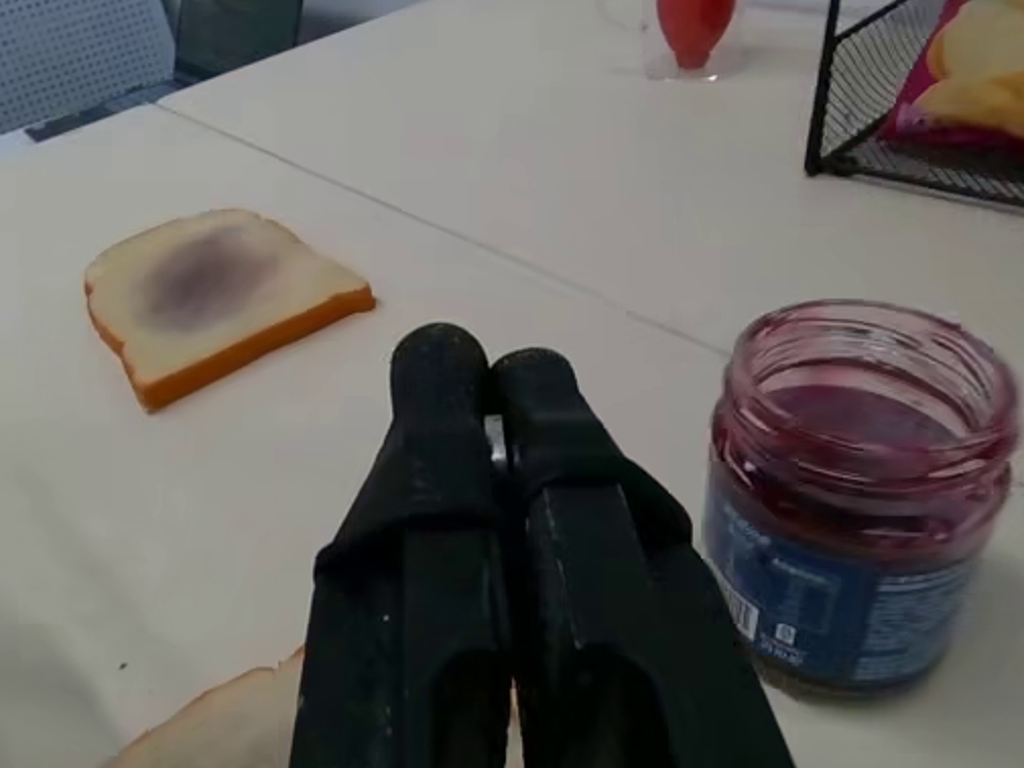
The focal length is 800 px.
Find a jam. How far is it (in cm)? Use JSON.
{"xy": [829, 565], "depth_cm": 16.7}
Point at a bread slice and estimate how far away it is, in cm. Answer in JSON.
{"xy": [198, 295], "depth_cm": 37.0}
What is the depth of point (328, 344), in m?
0.342
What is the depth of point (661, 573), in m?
0.067
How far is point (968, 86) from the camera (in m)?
0.345
